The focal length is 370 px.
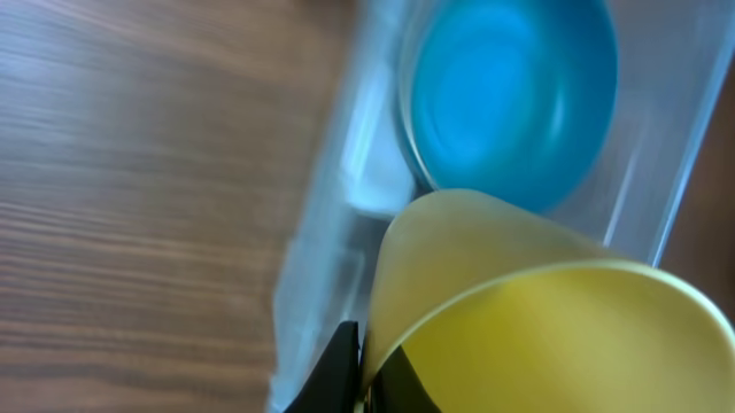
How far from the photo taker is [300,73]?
0.295 meters

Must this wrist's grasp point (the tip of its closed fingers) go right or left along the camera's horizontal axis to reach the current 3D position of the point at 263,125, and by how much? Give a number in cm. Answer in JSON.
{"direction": "left", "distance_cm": 8.2}

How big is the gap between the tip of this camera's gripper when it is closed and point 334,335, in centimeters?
1.5

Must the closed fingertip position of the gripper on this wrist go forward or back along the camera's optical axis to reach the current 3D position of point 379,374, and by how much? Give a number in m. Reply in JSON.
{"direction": "back", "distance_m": 0.028}

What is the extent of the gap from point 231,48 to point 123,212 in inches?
5.63

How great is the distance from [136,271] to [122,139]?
0.097 metres

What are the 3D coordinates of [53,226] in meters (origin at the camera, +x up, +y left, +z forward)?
(-0.013, 0.217, 0.253)

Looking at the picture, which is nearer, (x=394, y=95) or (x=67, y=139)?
(x=67, y=139)

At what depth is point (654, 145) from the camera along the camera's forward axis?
0.456 m

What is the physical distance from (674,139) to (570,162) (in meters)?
0.242

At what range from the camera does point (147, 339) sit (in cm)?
28.5

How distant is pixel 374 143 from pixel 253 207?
0.115m

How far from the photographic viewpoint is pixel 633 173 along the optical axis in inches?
17.74

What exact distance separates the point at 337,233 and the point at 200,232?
11.0cm

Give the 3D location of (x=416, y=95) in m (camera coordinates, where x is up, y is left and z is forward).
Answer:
(0.095, -0.040, 0.319)

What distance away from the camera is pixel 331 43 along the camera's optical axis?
0.300m

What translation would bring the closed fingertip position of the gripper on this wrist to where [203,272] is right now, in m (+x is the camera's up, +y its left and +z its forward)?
(-0.018, 0.129, 0.198)

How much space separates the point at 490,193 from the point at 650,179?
0.272 metres

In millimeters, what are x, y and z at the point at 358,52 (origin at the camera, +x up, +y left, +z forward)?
(129, 9, 308)

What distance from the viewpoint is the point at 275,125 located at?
11.60 inches

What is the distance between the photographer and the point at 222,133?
28.2 centimetres

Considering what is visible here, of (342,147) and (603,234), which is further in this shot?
(603,234)

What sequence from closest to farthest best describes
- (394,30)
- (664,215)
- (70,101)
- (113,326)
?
(70,101), (113,326), (394,30), (664,215)

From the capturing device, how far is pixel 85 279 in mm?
265

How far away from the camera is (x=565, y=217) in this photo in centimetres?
42.2

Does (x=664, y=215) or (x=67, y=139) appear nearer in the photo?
(x=67, y=139)

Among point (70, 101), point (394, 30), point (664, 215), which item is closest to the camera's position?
point (70, 101)
